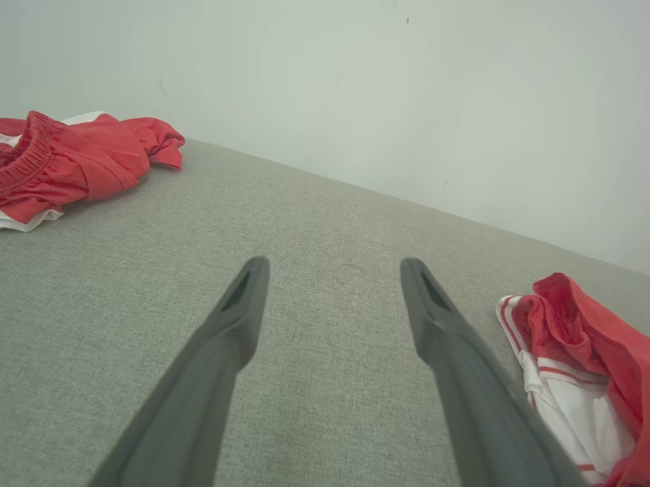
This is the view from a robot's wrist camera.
The depth of the point at 434,306 is 8.4 centimeters.
The distance from the point at 359,49 to the point at 134,65 is 41.1 centimeters.
From the lens, the point at 575,127 is about 61.3 centimeters away.
In this photo, of the point at 59,161 and the point at 359,49, the more distant one is the point at 359,49.
